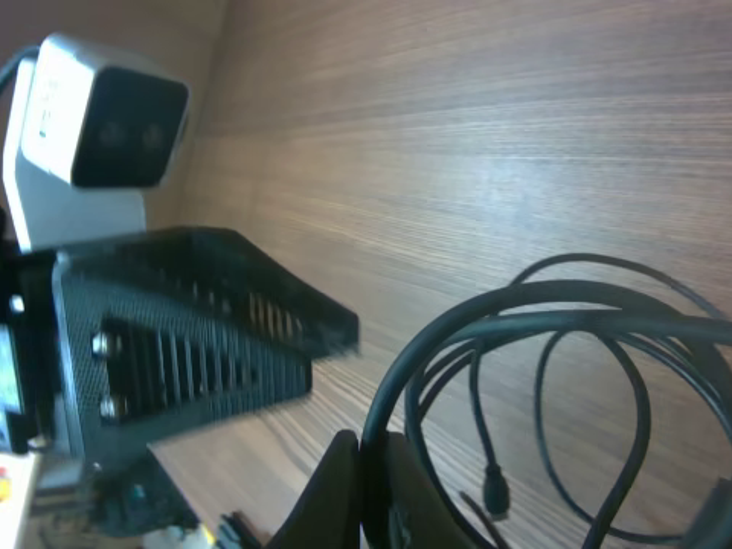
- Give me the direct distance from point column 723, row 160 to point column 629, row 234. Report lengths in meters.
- Estimated: 0.065m.
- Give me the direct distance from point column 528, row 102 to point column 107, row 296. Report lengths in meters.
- Estimated: 0.343m.
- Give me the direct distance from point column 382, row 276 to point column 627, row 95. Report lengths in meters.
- Estimated: 0.250m.
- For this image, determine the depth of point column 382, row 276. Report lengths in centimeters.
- The camera is 47.4cm from point column 382, row 276.
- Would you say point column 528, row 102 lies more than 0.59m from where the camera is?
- No.
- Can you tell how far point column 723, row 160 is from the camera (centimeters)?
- 28.3cm.
